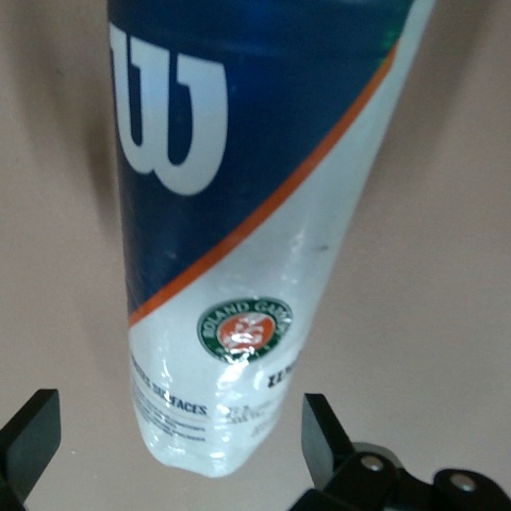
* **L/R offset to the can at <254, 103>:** 0.02 metres to the right
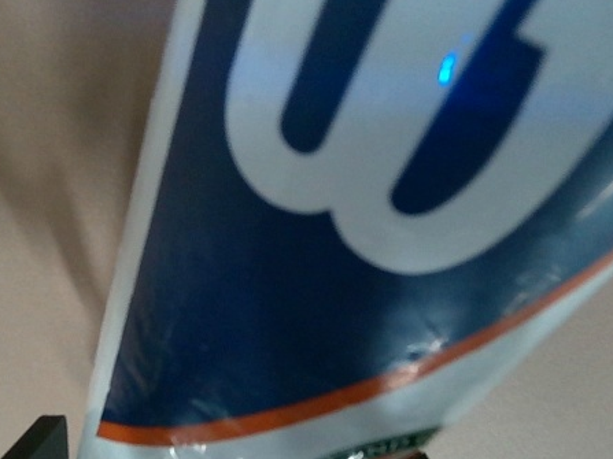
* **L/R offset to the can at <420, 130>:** 0.04 metres to the right
